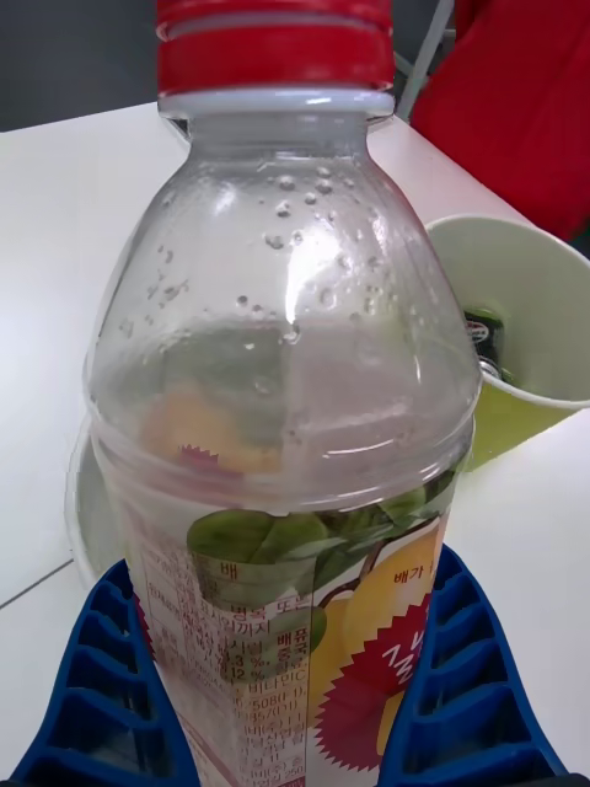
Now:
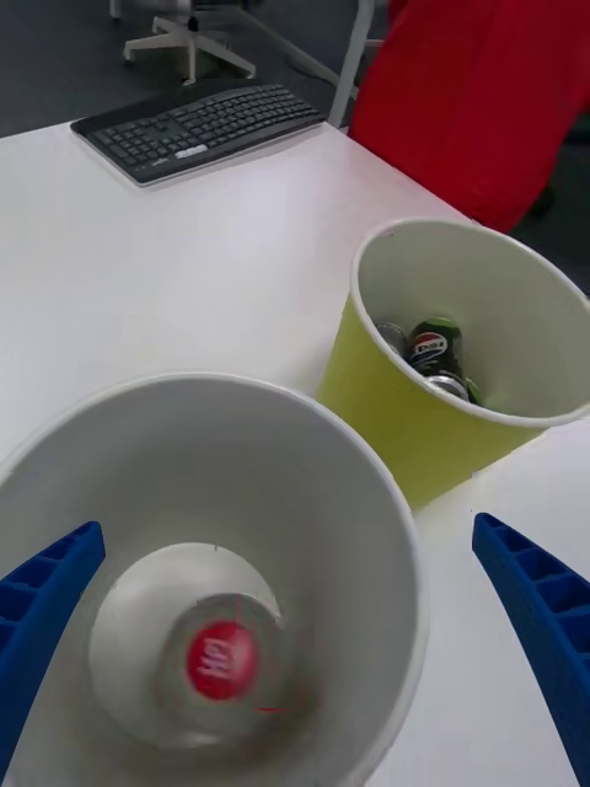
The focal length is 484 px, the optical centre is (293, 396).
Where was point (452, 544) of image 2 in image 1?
[473, 518]
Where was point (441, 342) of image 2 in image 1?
[483, 330]
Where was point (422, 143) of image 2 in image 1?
[487, 142]
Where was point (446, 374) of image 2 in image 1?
[484, 359]
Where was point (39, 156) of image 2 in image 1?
[129, 131]
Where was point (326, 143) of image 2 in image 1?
[391, 135]
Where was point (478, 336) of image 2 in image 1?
[519, 329]
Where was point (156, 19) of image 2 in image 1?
out of view
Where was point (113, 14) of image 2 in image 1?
out of view
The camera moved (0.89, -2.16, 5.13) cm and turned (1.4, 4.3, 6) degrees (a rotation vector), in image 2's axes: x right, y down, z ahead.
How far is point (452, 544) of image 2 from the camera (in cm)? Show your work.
Same point in image 1: (473, 518)
Lens distortion: small
Without the rotation = (473, 518) rotated by (-1.4, -4.3, -6) degrees = (446, 510)
Parallax in y = 510 − 544 = -34 px
Pixels from centre = 510 − 396 = 114 px
Depth = (focal length × move down − pixels from centre × move ahead) / parallax = (484 × (-2.16) − 114 × 5.13) / (-34) = (-1045.44 − 584.82) / (-34) = -1630.26 / (-34) = 47.9 cm
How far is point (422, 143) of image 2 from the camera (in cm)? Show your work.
Same point in image 1: (487, 142)
Lens distortion: small
Without the rotation = (487, 142) rotated by (-1.4, -4.3, -6) degrees = (418, 147)
Parallax in x = 418 − 422 = -4 px, too small to triangulate
Estimated depth ≈ 81.8 cm
